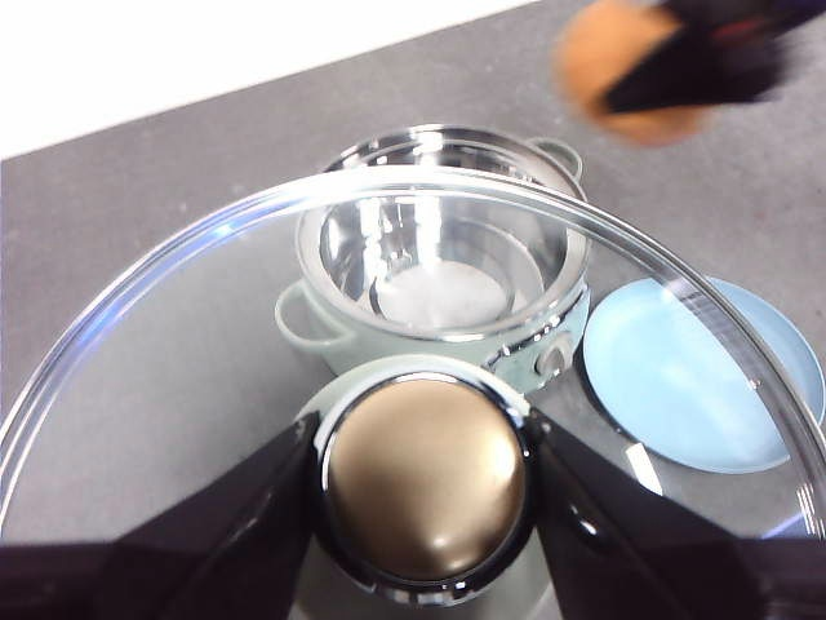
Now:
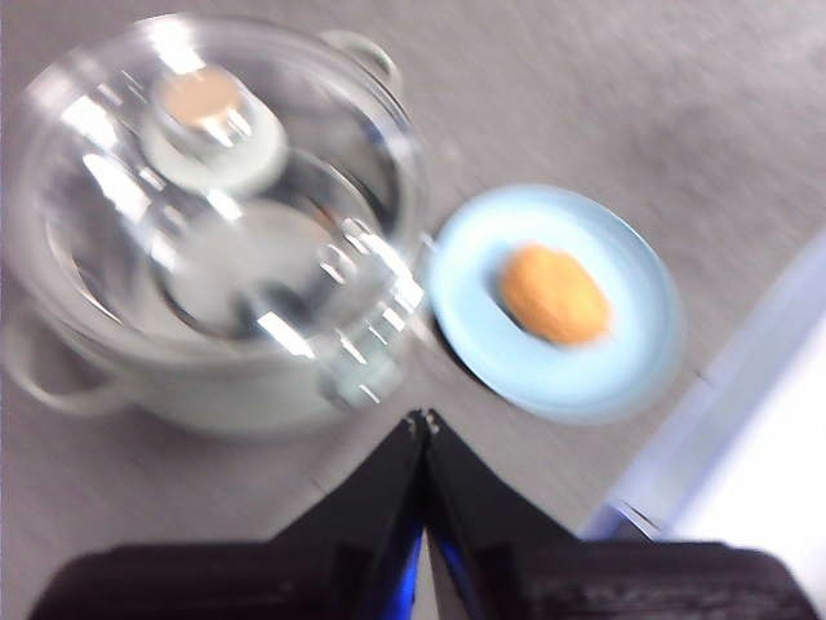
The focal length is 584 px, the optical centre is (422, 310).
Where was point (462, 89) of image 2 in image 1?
[640, 196]
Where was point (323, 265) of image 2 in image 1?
[496, 305]
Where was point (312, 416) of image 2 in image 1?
hidden
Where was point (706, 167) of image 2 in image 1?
out of view
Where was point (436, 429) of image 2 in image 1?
on the gripper
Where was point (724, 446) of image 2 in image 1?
out of view
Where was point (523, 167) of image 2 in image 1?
[688, 263]
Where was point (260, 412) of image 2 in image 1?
hidden
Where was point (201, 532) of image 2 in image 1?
hidden
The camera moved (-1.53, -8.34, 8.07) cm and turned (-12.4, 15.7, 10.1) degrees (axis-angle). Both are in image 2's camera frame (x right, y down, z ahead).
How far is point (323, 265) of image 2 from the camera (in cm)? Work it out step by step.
Match in image 1: (496, 305)
Lens distortion: small
Corrected for the turn = (496, 305) rotated by (12.4, -15.7, -10.1) degrees = (321, 177)
Shift in y = 177 - 265 = -88 px
Pixels from centre = 177 - 310 = -133 px
Depth = (focal length · move down - pixels from centre · move ahead) / shift = (584 · (-8.34) - (-133) · 8.07) / (-88) = (-4870.56 - (-1073.31)) / (-88) = -3797.25 / (-88) = 43.2 cm
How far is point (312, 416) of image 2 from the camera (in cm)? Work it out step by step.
Match in image 1: hidden, so can't triangulate
Depth ≈ 39.5 cm
